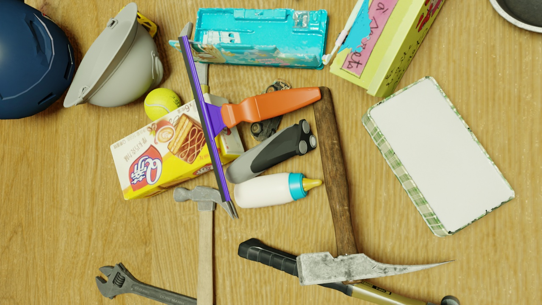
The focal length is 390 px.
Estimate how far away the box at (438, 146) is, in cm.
54.3
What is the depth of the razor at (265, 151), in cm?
62.7
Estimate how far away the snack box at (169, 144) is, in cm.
67.9
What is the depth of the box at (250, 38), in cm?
61.2
